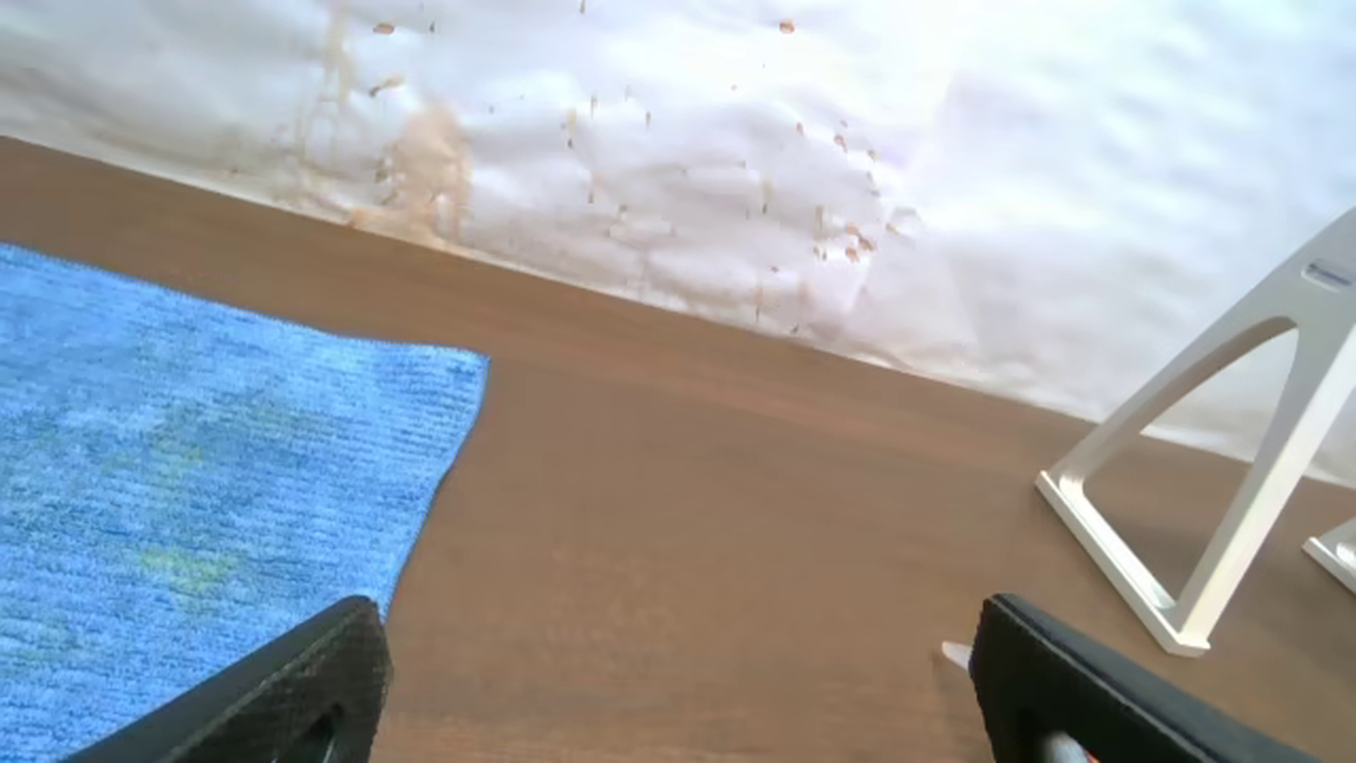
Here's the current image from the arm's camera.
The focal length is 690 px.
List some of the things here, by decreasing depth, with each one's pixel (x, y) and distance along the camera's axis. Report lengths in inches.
white plastic object: [1314, 291], 15.3 in
blue towel: [187, 482], 11.5 in

